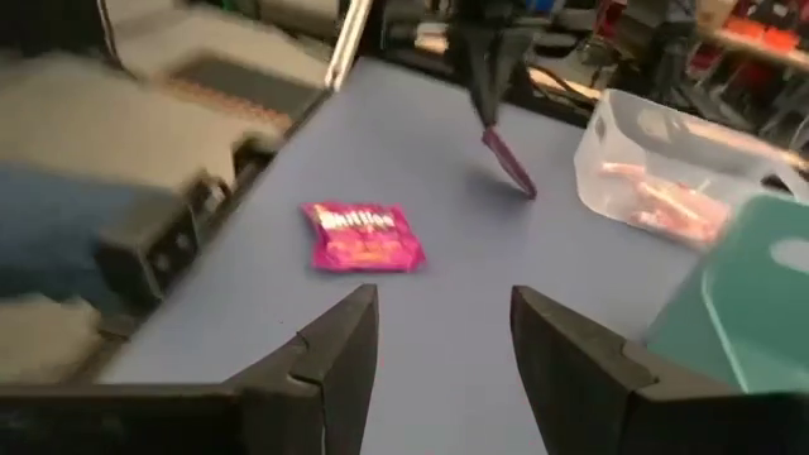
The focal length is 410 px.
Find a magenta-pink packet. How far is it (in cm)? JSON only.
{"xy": [367, 240], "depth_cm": 29.2}
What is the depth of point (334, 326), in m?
0.078
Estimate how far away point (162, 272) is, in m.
0.218
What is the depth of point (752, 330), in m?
0.299
